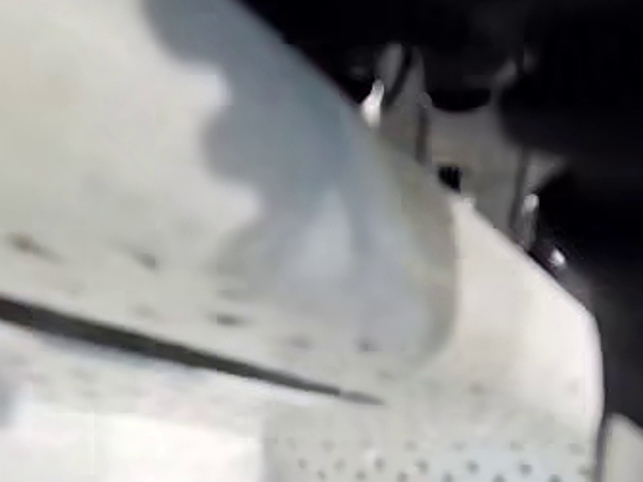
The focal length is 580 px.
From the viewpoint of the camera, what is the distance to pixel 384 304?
0.073m

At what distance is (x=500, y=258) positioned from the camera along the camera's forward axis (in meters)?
0.100

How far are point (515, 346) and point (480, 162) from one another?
0.133 feet

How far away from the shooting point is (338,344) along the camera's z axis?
3.10 inches

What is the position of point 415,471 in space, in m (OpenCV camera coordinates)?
(0.032, 0.078, 0.187)

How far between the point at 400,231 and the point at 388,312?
0.010m

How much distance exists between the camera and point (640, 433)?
0.177 feet

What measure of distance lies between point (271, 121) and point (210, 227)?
0.012 metres

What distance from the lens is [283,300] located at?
0.205 ft

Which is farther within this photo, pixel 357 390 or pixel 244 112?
pixel 357 390

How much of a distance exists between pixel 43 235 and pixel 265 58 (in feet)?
0.082

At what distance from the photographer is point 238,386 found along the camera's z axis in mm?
163

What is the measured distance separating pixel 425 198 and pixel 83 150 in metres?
0.052

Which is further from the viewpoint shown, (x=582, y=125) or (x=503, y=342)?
(x=503, y=342)

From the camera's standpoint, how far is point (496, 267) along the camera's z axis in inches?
3.83

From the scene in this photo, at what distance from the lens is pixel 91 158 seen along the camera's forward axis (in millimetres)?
48

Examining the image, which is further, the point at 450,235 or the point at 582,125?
the point at 450,235

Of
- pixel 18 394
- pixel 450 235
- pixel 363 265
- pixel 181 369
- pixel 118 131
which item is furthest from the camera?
pixel 18 394

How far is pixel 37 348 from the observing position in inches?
4.19

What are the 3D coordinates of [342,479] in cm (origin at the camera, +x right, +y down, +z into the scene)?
(0.7, 8.7, 20.3)

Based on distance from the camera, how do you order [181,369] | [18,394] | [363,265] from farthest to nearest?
1. [18,394]
2. [181,369]
3. [363,265]

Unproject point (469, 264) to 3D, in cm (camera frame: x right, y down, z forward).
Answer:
(2.4, 0.3, 9.1)

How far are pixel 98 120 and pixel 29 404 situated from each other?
13.7cm
